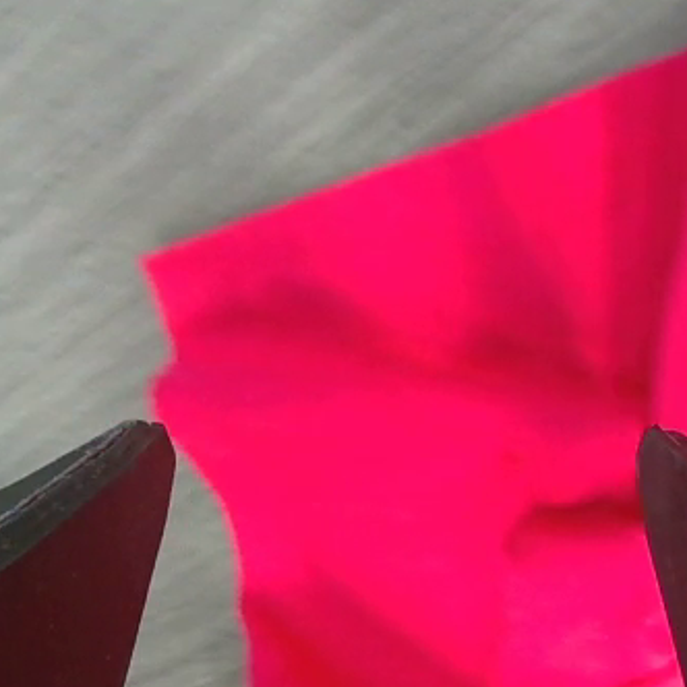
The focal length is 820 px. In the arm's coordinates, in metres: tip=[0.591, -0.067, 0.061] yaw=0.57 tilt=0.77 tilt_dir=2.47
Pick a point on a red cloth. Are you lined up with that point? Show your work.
Red cloth: pixel (431, 352)
Where the gripper would land if it went straight down: (453, 398)
Gap right in the picture: about -0.004 m
Gap up in the picture: about 0.010 m
Picture right, in the arm's axes = (cos(yaw), sin(yaw)) = (cos(0.57), sin(0.57)) = (0.842, 0.540)
Picture up, in the arm's axes = (-sin(yaw), cos(yaw)) = (-0.540, 0.842)
Move = gap right * picture right + gap up * picture up = -0.004 * (0.842, 0.540) + 0.010 * (-0.540, 0.842) = (-0.009, 0.006) m
Target = tip + move = (0.591, -0.067) + (-0.009, 0.006) = (0.582, -0.061) m
Length of the move = sqrt((-0.009)^2 + 0.006^2) = 0.011 m
Lined up (within 0.02 m)? 0.011 < 0.02, so yes
